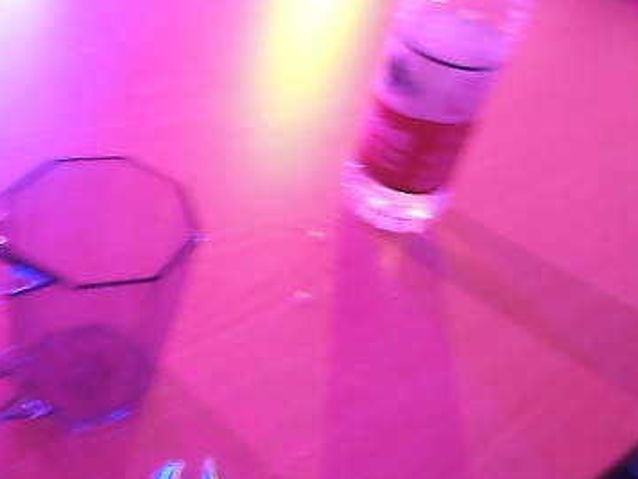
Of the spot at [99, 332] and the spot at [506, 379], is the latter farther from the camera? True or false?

true

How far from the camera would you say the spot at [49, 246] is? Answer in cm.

34.4 cm

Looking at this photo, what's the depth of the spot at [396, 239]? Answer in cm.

52.6 cm

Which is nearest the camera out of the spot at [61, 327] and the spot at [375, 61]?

the spot at [61, 327]

